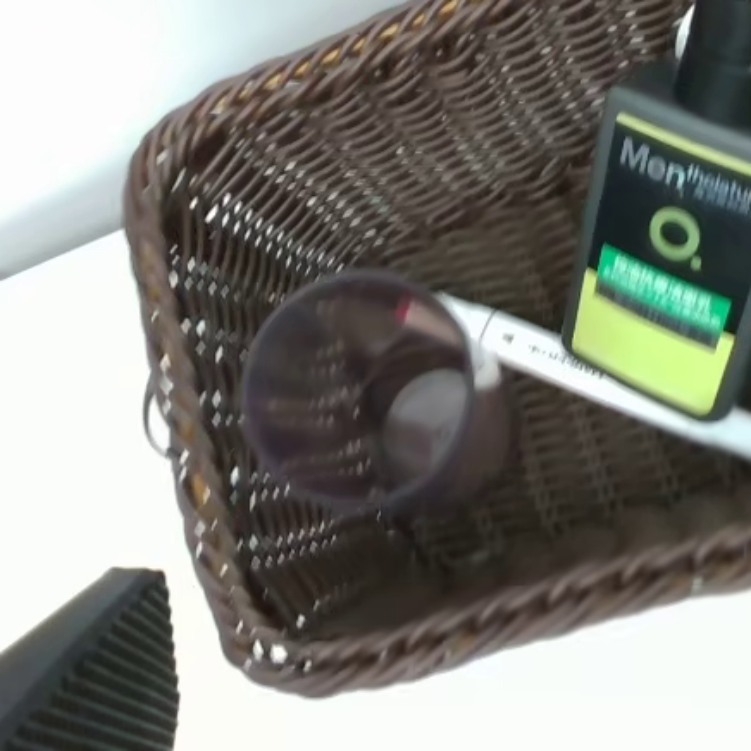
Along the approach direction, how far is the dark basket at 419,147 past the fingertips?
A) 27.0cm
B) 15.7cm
A
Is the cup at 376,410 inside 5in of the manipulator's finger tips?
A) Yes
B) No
B
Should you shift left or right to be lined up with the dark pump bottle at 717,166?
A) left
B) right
B
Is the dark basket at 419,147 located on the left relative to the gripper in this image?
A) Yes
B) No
A
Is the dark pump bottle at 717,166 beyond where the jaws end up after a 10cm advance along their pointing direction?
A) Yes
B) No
A
